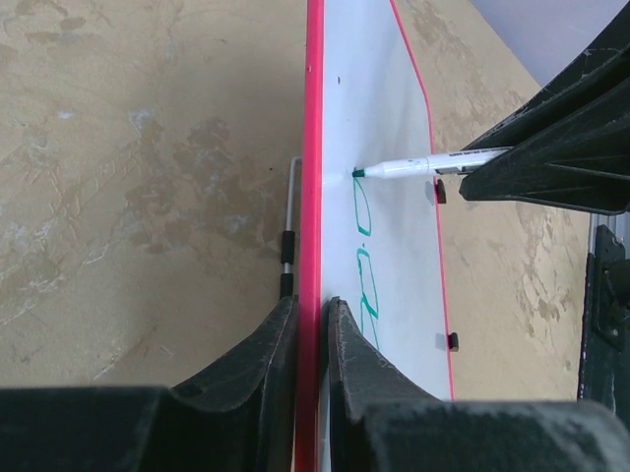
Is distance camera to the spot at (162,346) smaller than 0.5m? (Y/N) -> Y.
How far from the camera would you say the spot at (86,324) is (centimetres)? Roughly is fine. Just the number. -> 26
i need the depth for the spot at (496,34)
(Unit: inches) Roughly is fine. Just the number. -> 27
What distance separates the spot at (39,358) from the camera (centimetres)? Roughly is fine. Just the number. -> 24
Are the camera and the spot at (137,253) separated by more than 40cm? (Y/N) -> N.
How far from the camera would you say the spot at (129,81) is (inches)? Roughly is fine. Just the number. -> 12
